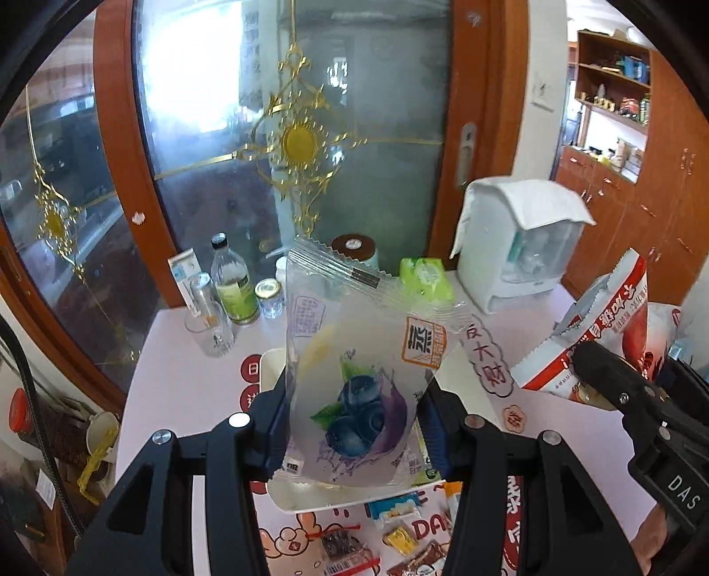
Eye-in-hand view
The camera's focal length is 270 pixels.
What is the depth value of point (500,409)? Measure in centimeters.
40.8 centimeters
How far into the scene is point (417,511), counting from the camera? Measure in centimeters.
27.7 centimeters
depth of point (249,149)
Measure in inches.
16.4 inches
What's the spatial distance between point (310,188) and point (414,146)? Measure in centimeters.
23.0 centimeters
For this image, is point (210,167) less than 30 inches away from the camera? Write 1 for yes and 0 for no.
1
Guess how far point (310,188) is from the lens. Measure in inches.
19.8 inches
